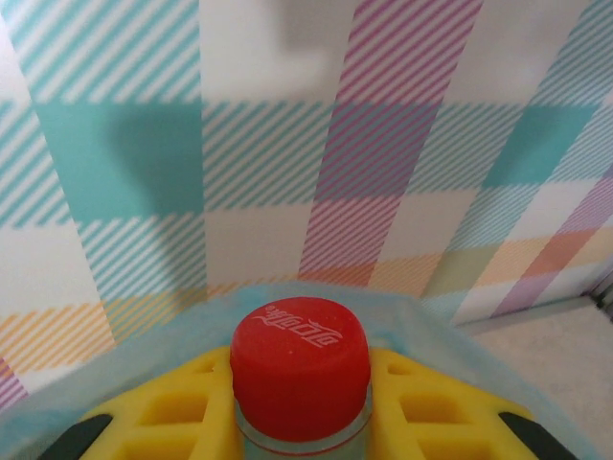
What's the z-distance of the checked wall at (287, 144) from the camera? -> 26.4 centimetres.
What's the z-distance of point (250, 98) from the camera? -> 23.2 centimetres.
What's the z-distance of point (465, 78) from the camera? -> 27.1 centimetres.
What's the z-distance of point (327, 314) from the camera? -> 8.4 centimetres.
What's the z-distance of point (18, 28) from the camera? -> 17.4 centimetres.
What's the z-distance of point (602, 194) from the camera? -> 44.9 centimetres.
